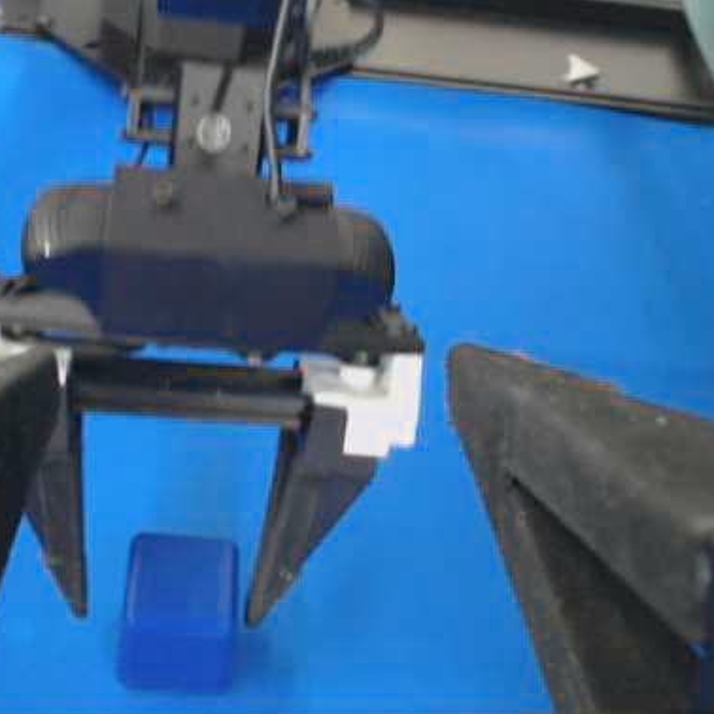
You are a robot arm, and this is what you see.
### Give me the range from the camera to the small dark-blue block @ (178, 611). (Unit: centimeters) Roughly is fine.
It's 41 cm away.

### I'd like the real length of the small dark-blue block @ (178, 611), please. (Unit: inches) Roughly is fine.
2 in, roughly.

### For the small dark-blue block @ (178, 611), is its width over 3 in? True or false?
False.

